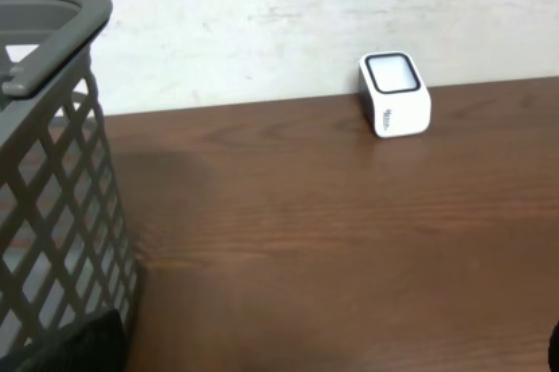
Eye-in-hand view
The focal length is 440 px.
1. Compute the lateral displacement of the grey basket near [19, 265] from the center of the fingertips.
15.1 cm to the left
2. How much farther forward along the approach axis is the grey basket near [19, 265] than the fingertips?
around 9.7 cm
